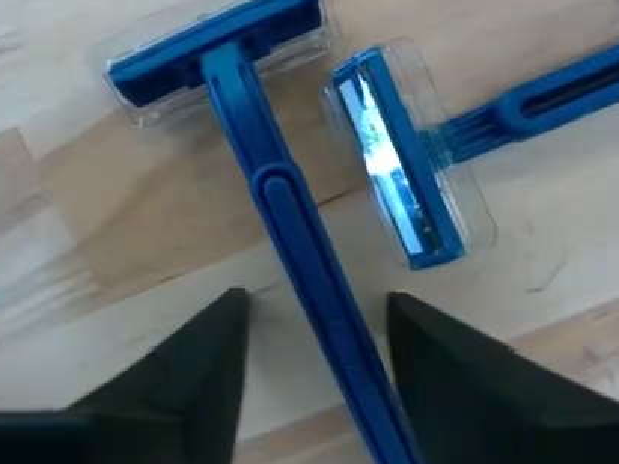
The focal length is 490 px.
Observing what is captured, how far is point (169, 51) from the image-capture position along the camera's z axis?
0.274 feet

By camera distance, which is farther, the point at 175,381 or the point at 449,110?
the point at 449,110

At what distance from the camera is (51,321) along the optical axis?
10.6 centimetres

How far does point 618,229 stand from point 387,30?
66mm

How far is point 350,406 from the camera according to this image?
101mm

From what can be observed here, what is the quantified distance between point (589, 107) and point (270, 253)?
0.230ft

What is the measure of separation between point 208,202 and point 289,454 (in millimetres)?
64

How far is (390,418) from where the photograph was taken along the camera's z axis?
0.101 metres

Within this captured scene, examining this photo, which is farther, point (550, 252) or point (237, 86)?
point (550, 252)

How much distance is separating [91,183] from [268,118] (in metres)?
0.043

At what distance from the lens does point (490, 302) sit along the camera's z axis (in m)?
0.112

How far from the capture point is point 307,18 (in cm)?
8.7

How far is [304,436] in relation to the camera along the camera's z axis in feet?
0.384

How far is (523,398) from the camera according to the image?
0.063 m

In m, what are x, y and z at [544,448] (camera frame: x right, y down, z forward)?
(0.026, 0.024, 0.057)

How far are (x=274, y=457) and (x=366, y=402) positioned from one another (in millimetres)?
34

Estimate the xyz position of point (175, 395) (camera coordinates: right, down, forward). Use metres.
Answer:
(-0.017, 0.021, 0.061)

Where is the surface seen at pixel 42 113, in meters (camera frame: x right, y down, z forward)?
(-0.054, -0.024, 0.095)

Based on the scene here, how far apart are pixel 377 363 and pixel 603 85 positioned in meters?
0.071

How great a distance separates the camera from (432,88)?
0.100m

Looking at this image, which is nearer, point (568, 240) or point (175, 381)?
point (175, 381)
